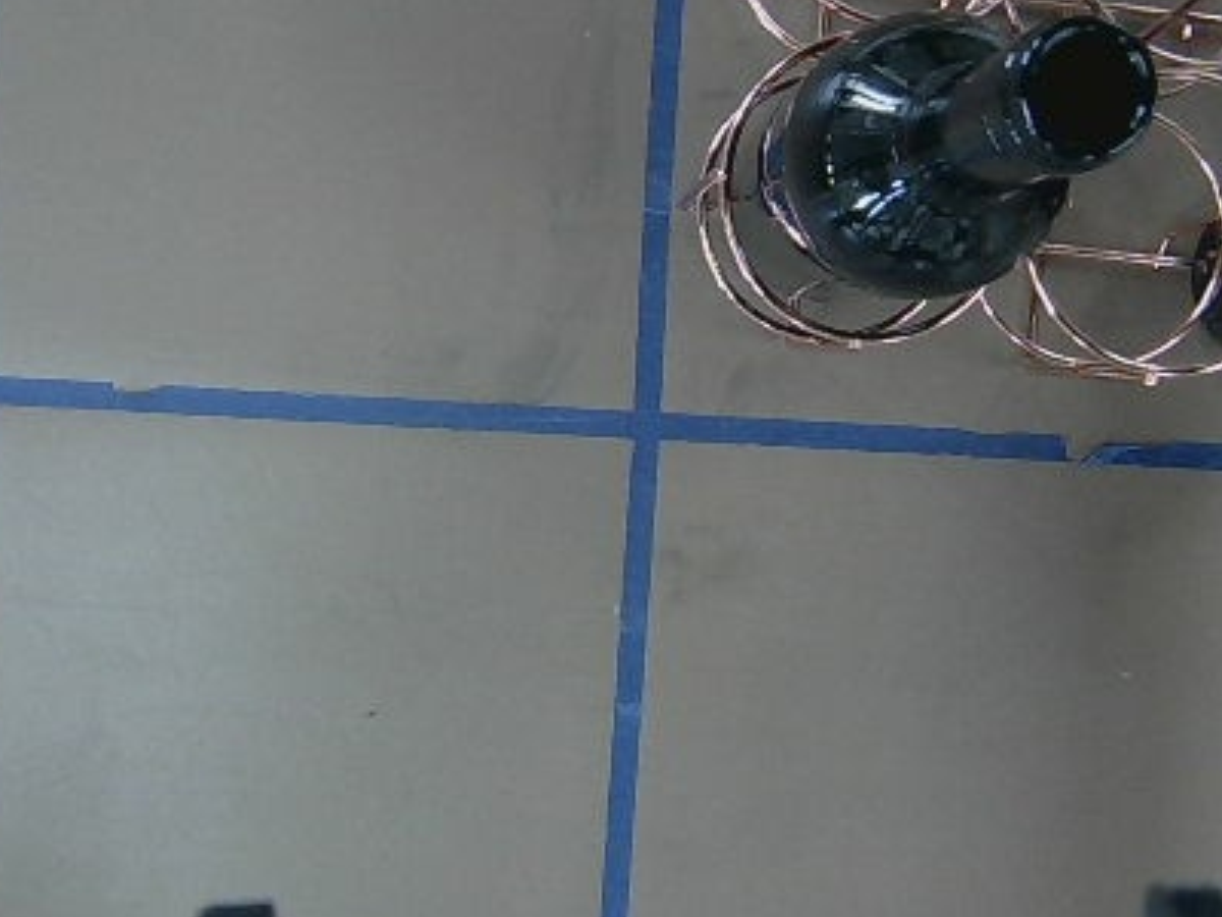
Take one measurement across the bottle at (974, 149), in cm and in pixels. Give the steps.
Physical size ≈ 6.6 cm
Endpoints: (854, 36), (1050, 220)
Size in the image = √((1050 - 854)² + (220 - 36)²) = 269 px
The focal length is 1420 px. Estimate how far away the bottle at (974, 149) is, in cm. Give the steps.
Depth = focal length × physical size / size in the image = 1420 × 6.6 / 269 = 34.8 cm
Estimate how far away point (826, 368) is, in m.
0.512
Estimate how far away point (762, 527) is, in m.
0.514
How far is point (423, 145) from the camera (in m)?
0.503
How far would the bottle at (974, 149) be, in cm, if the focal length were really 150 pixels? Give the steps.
Depth = focal length × physical size / size in the image = 150 × 6.6 / 269 = 3.7 cm
